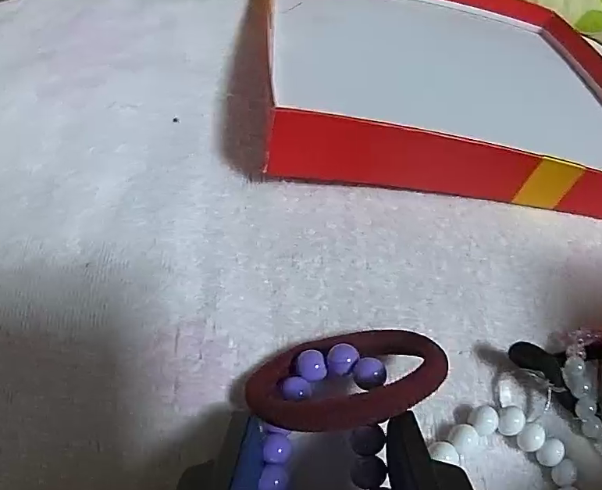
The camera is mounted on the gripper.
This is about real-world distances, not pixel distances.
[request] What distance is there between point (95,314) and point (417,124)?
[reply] Just about 170 millimetres.
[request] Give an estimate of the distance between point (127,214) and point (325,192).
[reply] approx 78 millimetres
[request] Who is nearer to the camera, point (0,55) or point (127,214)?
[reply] Point (127,214), it seems.
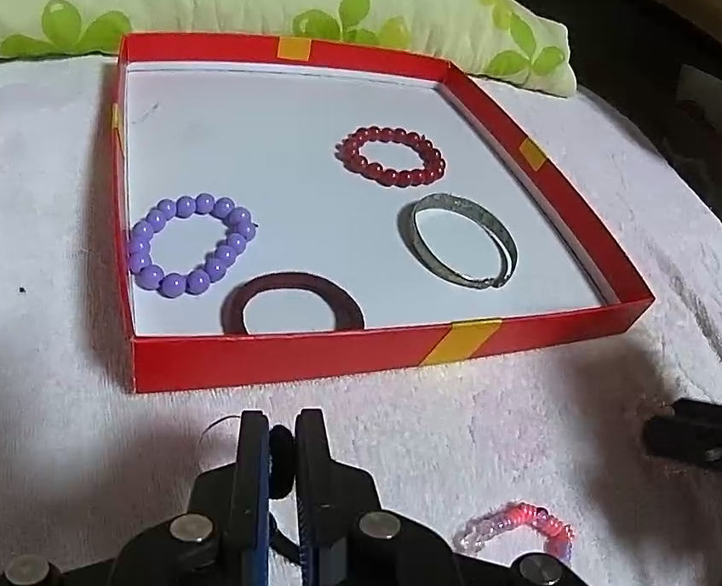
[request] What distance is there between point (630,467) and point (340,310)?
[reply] Just about 156 millimetres.
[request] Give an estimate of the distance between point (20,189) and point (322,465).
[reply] approx 214 millimetres
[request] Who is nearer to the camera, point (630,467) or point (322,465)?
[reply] Point (322,465), it seems.
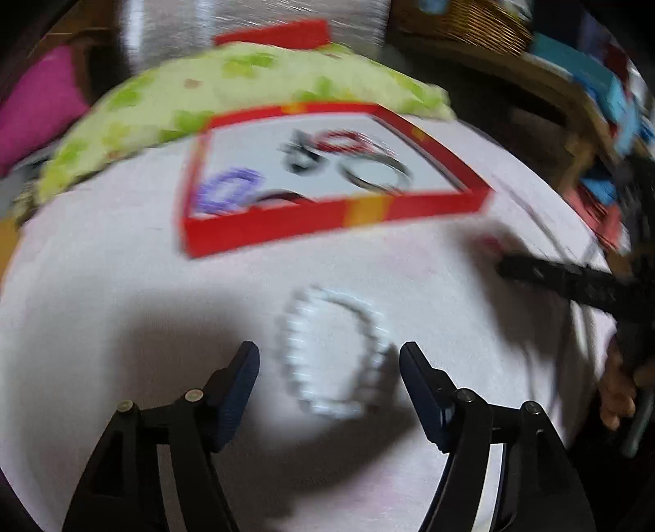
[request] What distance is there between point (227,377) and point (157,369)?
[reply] Just about 63 millimetres.
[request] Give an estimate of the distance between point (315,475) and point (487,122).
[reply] approx 1100 millimetres
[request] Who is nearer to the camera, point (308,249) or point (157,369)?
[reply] Point (157,369), it seems.
